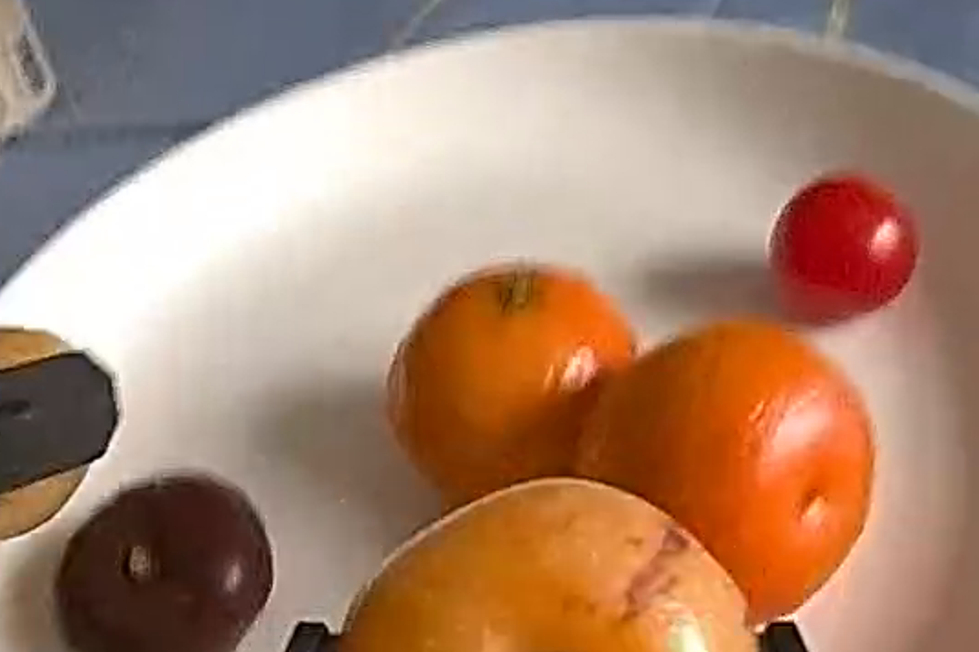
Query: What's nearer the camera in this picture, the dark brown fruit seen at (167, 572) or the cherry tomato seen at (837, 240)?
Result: The dark brown fruit.
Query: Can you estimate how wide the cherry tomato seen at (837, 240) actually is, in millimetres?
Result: 32 millimetres.
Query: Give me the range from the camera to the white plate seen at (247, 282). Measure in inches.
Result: 11.0 inches.
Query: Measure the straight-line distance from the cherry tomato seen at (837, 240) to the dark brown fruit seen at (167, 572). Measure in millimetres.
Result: 145 millimetres.
